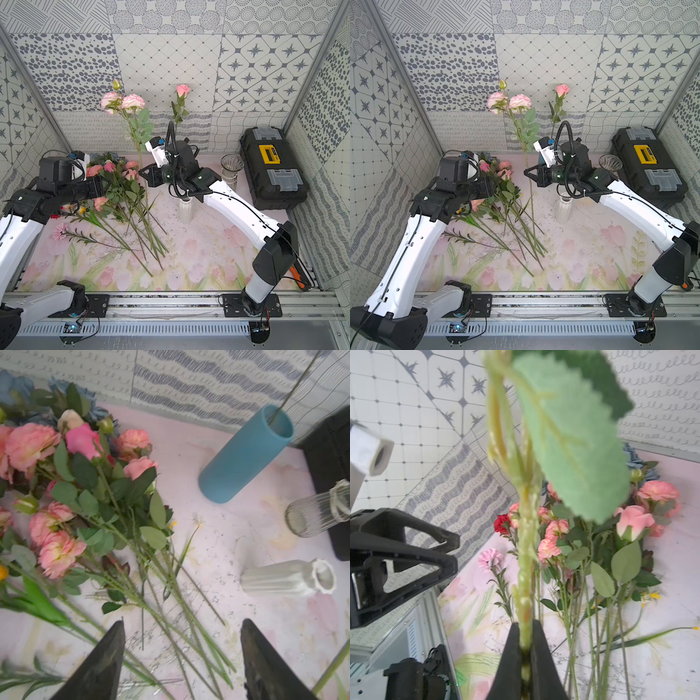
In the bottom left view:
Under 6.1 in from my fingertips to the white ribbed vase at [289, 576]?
No
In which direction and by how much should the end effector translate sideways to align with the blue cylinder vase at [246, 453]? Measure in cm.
11.3 cm right to line up with the blue cylinder vase at [246, 453].
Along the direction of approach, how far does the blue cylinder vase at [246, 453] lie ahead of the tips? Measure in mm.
About 300 mm, forward only.
